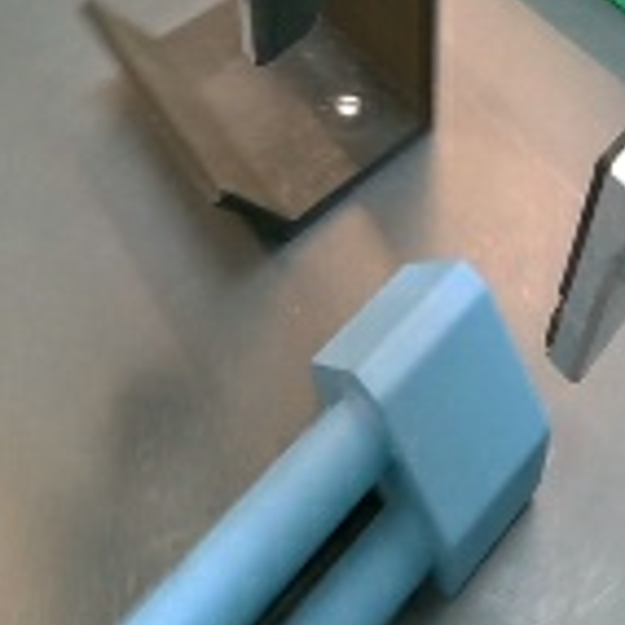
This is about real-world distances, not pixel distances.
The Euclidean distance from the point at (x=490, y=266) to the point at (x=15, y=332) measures 18.5 cm.
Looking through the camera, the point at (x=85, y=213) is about 30.2 cm away.
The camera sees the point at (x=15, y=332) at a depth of 27.5 cm.
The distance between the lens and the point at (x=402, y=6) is 27.6 cm.
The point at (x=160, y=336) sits 26.6 cm from the camera.
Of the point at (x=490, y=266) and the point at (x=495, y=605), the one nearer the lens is the point at (x=495, y=605).
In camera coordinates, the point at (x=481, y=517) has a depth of 18.6 cm.
